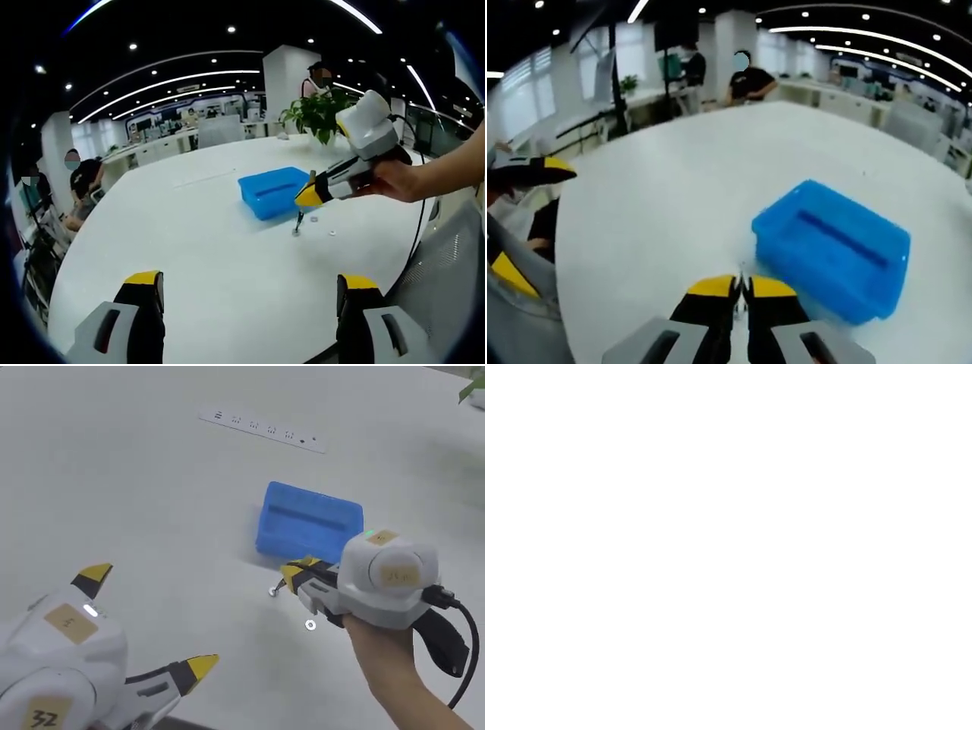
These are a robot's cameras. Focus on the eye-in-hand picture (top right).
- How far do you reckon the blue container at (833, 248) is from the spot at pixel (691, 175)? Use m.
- Around 0.283 m.
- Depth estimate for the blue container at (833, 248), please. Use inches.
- It's about 8.2 in away.
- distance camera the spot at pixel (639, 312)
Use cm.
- Estimated at 14.9 cm.
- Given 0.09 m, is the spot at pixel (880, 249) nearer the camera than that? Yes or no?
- No.
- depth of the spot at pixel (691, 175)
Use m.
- About 0.371 m from the camera.
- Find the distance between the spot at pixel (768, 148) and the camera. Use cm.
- The depth is 46.7 cm.
